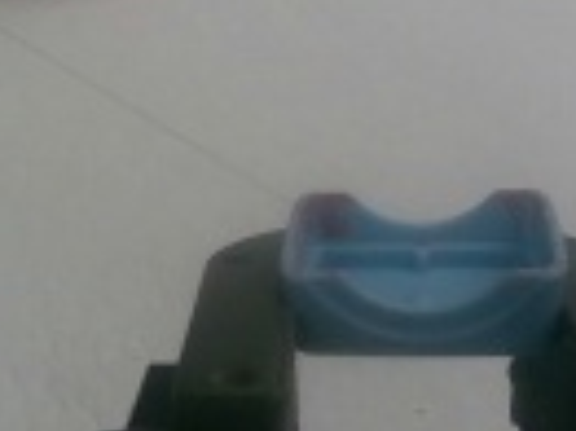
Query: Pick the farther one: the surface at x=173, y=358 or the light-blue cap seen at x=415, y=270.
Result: The surface at x=173, y=358 is further away.
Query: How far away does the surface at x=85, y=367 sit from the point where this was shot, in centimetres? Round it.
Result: 17cm, roughly.
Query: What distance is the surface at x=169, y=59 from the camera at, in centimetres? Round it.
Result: I'd estimate 24cm.
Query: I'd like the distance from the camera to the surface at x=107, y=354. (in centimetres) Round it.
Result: That's 17cm.
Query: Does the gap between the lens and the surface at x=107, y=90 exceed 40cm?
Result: no
